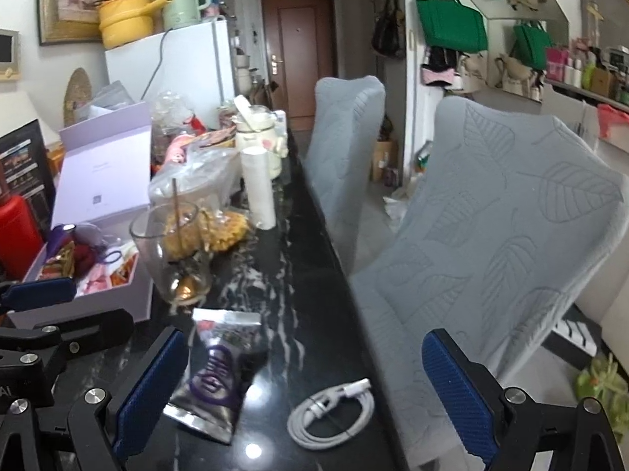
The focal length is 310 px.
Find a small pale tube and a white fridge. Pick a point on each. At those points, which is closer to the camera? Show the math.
Small pale tube: pixel (254, 156), depth: about 43.8 cm
White fridge: pixel (196, 68), depth: about 98.2 cm
Compare the depths: 43.8 < 98.2
Closer: small pale tube
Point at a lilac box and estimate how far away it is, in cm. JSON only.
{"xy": [104, 179], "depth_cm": 50.1}
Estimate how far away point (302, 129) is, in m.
3.932
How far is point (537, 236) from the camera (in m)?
0.321
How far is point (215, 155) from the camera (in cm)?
48.3
